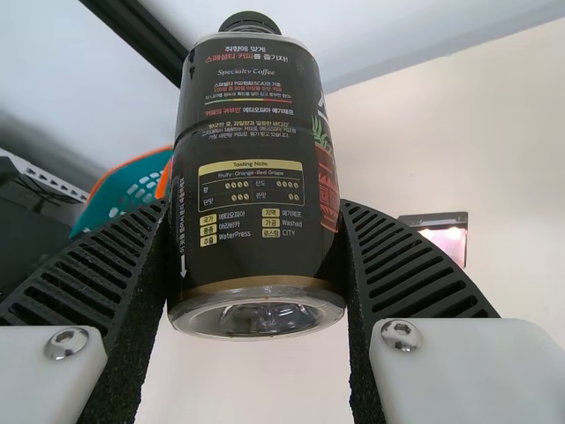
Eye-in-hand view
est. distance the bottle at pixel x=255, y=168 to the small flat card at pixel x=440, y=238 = 24.8 cm
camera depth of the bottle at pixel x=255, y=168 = 10.1 cm
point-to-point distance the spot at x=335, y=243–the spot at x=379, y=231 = 1.3 cm
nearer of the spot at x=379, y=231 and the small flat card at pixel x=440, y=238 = the spot at x=379, y=231
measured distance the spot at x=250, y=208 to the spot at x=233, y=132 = 2.5 cm
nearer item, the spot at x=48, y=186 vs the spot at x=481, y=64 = the spot at x=481, y=64
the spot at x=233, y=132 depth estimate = 10.5 cm
